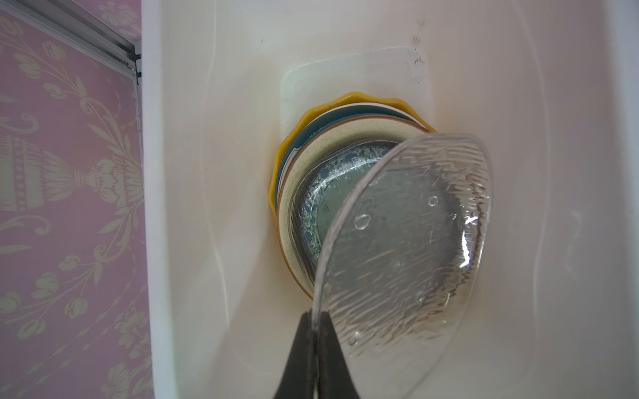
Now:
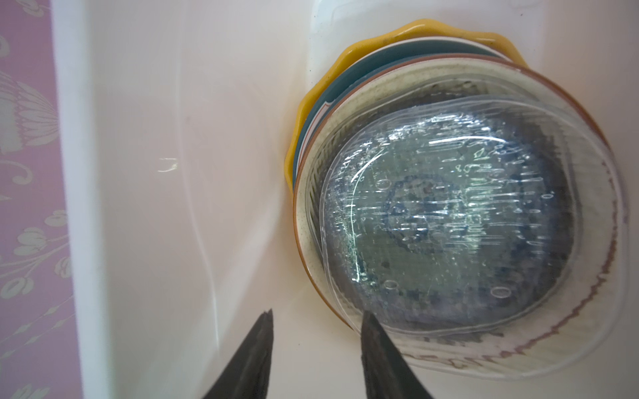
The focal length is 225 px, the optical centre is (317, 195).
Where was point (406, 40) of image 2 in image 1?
[343, 106]
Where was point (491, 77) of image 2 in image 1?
[392, 127]
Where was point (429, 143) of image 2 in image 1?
[365, 169]
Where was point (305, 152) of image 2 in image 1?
[283, 183]
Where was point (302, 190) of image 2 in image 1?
[283, 210]
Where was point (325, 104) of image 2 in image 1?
[294, 149]
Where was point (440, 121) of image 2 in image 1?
[369, 155]
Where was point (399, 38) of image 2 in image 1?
[339, 104]
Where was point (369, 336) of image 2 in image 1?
on the gripper
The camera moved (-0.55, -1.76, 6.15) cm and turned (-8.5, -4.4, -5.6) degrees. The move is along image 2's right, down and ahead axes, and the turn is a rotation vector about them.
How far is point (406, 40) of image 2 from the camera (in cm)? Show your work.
Match in image 1: (343, 106)
Lens distortion: small, but non-square pixels can throw off triangulation
Depth by eye ≈ 14.8 cm
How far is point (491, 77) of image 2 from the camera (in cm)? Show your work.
Match in image 1: (392, 127)
Lens distortion: small, but non-square pixels can throw off triangulation
Depth by eye ≈ 12.1 cm
